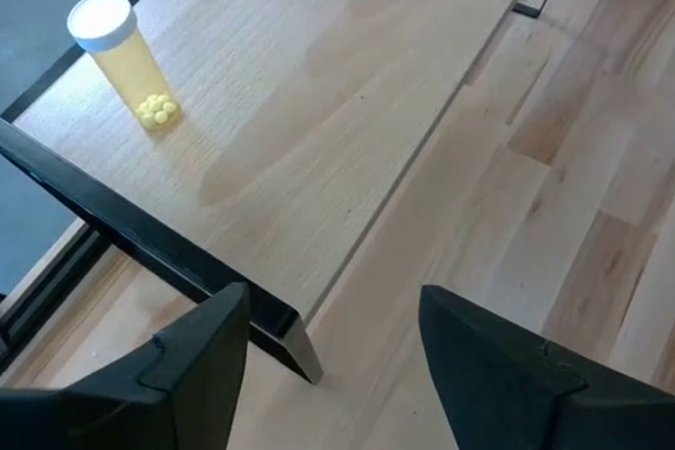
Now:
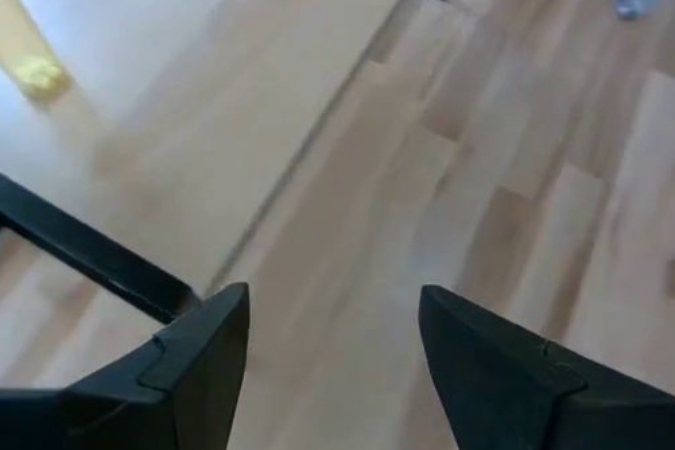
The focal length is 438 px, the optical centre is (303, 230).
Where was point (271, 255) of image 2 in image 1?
[356, 278]
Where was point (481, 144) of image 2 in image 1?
[579, 168]
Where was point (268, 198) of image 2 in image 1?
[367, 226]
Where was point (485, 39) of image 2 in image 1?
[582, 57]
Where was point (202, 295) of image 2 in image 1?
[304, 319]
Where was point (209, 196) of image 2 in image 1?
[310, 222]
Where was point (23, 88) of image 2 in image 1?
[143, 122]
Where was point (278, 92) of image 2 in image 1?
[375, 121]
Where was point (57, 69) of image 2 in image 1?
[172, 104]
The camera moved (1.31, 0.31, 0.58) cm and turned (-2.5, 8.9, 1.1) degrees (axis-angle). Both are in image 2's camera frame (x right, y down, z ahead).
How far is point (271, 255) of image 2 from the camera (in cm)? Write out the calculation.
Match in image 1: (356, 278)
Lens distortion: small
Corrected for the turn = (356, 278) rotated by (2.5, -8.9, -1.1) degrees = (288, 258)
Disparity in x = 288 - 271 = 17 px
Pixels from centre = 288 - 303 = -15 px
Depth = (focal length * move right - pixels from centre * move ahead) / disparity = (438 * 1.31 - (-15) * 0.58) / 17 = (573.78 - (-8.7)) / 17 = 582.48 / 17 = 34.3 cm
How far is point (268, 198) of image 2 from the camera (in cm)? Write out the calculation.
Match in image 1: (367, 226)
Lens distortion: small
Corrected for the turn = (367, 226) rotated by (2.5, -8.9, -1.1) degrees = (298, 206)
Disparity in x = 298 - 268 = 30 px
Pixels from centre = 298 - 303 = -5 px
Depth = (focal length * move right - pixels from centre * move ahead) / disparity = (438 * 1.31 - (-5) * 0.58) / 30 = (573.78 - (-2.9)) / 30 = 576.68 / 30 = 19.2 cm
